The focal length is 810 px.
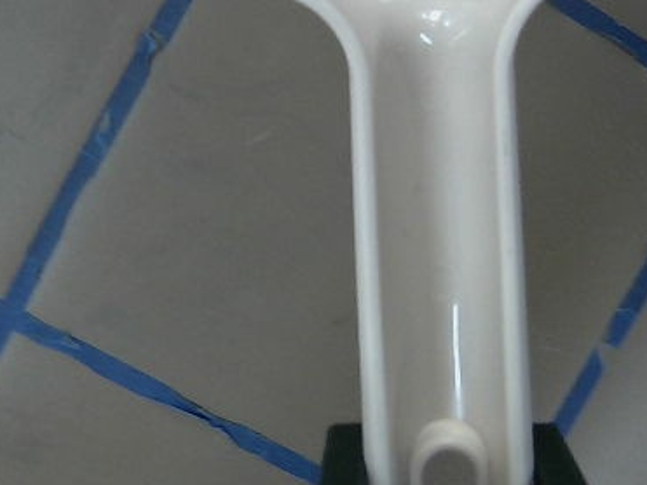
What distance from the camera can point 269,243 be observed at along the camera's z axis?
0.341m

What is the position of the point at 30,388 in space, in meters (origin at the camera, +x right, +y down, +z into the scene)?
(-0.122, 0.061, 0.356)

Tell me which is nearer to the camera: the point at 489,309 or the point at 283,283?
the point at 489,309

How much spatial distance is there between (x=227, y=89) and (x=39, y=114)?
0.250 feet

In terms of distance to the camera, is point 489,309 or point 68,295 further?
point 68,295

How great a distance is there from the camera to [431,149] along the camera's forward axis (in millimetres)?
146

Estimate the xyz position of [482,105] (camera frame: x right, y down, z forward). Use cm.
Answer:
(2.9, -2.5, 14.3)

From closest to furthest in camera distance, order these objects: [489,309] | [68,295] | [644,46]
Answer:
[489,309]
[644,46]
[68,295]

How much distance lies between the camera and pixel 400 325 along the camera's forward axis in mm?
147

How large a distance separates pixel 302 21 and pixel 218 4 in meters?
0.034

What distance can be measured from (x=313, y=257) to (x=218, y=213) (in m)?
0.043

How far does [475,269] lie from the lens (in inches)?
5.73

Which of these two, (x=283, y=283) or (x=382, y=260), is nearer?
(x=382, y=260)

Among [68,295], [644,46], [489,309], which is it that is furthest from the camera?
[68,295]

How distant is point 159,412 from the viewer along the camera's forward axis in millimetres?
357

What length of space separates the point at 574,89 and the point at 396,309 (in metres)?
0.215

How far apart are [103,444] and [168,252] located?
0.088 m

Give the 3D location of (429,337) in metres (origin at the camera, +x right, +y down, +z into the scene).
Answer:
(0.019, 0.017, 0.147)

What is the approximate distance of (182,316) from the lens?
1.143 feet

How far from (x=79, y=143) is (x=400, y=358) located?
0.747ft

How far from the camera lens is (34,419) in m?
0.358

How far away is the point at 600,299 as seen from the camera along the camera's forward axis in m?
0.344

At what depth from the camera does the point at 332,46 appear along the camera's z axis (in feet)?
1.067
